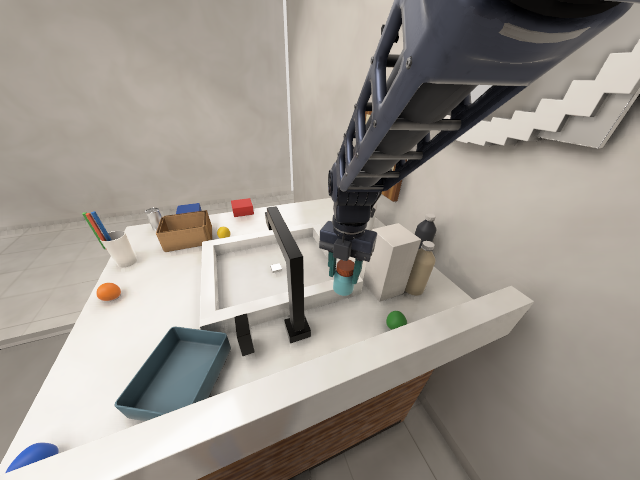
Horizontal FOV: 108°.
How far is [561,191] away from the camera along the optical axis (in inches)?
22.18

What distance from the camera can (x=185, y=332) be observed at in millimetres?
598

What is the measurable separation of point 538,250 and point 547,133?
29.6cm

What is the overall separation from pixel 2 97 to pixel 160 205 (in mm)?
1416

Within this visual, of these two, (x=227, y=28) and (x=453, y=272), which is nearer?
(x=453, y=272)

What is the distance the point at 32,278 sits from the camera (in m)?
1.938

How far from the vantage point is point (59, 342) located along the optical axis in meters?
1.459

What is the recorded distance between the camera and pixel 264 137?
2943 mm

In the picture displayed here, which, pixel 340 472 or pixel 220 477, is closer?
pixel 220 477

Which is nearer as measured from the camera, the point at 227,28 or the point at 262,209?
the point at 262,209

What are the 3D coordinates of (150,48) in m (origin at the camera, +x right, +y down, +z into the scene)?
(-1.577, -1.781, 2.174)

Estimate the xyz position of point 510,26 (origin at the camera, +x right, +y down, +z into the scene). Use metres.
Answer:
(0.073, -0.081, 0.089)

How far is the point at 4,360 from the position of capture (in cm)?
136.0

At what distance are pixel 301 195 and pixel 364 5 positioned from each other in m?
1.727

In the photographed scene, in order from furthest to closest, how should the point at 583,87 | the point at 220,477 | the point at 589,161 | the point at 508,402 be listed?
1. the point at 508,402
2. the point at 220,477
3. the point at 589,161
4. the point at 583,87

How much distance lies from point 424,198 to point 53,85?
10.648 ft

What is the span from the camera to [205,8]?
2.166 m

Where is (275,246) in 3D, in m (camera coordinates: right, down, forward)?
(-0.184, 0.027, 0.965)

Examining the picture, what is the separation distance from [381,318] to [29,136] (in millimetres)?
3483

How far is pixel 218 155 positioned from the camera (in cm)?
286.1

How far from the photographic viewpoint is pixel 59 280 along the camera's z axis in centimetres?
192.8

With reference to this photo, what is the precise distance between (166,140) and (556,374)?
3392 mm

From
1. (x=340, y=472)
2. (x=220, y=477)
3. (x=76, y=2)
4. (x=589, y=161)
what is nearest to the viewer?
(x=589, y=161)
